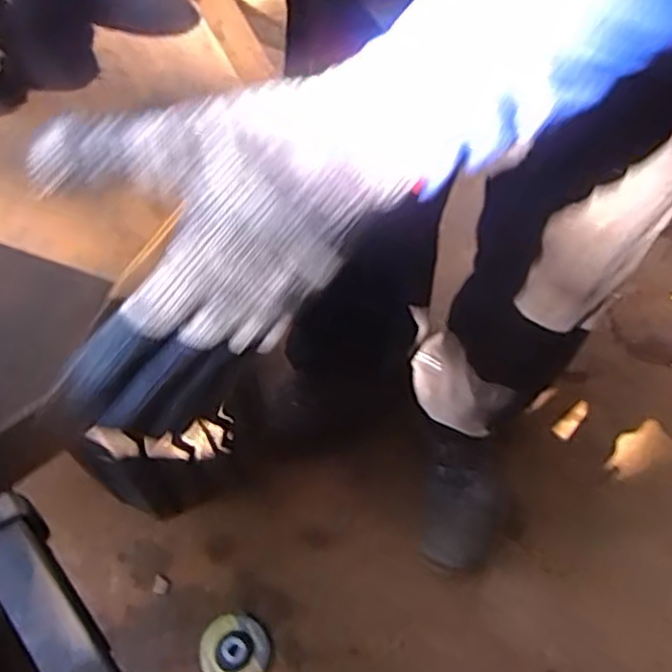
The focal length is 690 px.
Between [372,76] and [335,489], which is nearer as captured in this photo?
[372,76]

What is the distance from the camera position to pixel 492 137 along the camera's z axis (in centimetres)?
27.9

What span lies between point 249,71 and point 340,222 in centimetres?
10.2

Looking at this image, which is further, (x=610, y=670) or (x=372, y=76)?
(x=610, y=670)

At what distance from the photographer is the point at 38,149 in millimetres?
253

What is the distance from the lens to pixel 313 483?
3.170ft

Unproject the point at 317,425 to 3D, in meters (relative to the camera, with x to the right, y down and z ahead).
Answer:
(-0.027, 0.131, 0.999)

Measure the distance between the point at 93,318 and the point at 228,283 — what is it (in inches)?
2.51

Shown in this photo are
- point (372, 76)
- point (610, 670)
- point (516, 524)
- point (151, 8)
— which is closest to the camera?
point (372, 76)

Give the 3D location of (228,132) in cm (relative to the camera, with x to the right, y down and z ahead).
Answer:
(-4.3, -8.2, 27.6)

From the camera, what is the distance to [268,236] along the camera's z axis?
0.916ft

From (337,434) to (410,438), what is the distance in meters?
0.104

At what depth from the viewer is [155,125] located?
0.891 feet

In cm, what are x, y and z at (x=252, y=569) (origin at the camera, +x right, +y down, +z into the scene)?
(-11.1, 31.0, 90.4)

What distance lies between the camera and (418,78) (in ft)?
0.920

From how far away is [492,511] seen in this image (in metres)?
0.927

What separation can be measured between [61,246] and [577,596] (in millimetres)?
822

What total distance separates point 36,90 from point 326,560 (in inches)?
29.67

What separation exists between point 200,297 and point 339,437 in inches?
28.67

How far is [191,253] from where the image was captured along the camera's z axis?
0.918ft

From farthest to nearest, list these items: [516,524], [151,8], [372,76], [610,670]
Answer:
[516,524], [610,670], [151,8], [372,76]

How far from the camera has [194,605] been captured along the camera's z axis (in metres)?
0.881

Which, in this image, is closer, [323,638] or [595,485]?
[323,638]
